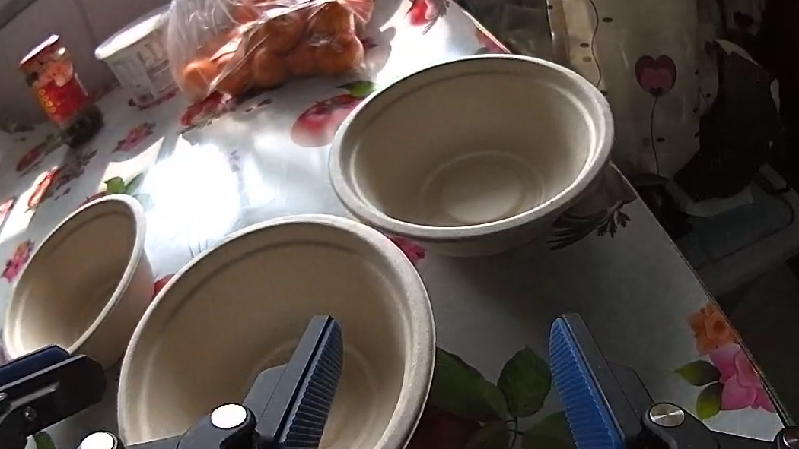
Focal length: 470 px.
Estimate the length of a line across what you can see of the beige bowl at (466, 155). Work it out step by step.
Physical size: about 12.5 cm
Opposite edges: (343, 203), (608, 108)
Size in pixels = sqrt((608 - 343)^2 + (203 - 108)^2) = 282 px
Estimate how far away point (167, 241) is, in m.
0.279
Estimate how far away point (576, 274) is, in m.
0.203
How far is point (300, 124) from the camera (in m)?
0.345
